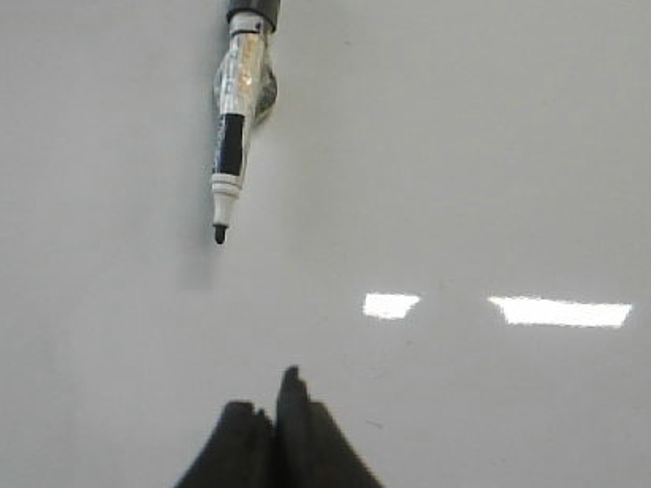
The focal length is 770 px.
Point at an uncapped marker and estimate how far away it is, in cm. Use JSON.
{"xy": [239, 87], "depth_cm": 35.2}
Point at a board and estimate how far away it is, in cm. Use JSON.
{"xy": [531, 127], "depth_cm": 37.0}
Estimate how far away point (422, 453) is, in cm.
35.6
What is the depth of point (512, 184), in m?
0.37
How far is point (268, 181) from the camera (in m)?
0.37
